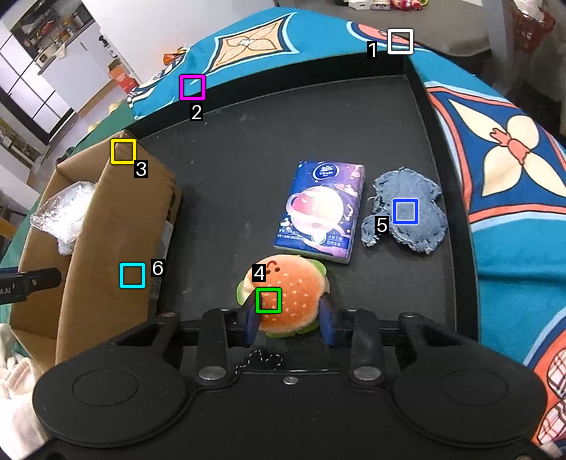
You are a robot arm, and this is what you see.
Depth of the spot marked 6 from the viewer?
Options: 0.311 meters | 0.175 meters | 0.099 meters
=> 0.175 meters
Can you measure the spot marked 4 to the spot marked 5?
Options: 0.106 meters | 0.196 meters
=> 0.106 meters
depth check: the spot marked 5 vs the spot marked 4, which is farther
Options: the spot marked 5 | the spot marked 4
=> the spot marked 5
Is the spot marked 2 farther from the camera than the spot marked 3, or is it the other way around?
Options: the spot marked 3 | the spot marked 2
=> the spot marked 2
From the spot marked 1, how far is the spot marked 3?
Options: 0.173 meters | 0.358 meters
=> 0.358 meters
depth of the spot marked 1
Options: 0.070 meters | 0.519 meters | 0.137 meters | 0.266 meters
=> 0.266 meters
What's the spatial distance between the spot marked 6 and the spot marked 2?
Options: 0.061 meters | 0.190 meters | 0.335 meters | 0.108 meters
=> 0.335 meters
